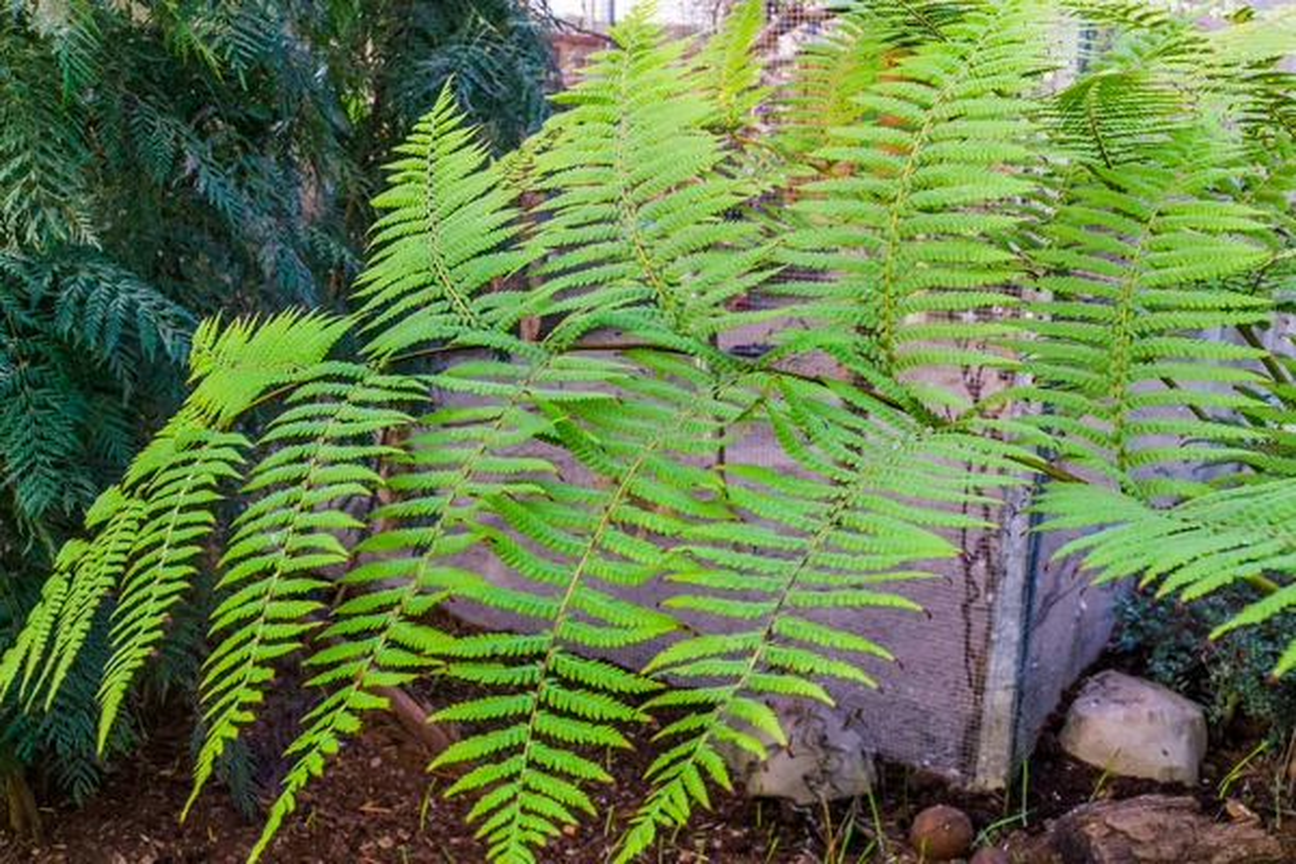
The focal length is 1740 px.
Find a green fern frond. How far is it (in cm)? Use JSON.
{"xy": [1145, 307], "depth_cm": 148.6}
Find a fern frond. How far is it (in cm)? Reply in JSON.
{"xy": [294, 536], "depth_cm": 130.3}
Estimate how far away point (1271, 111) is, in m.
1.700
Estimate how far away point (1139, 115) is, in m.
1.499
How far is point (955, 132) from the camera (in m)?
1.385
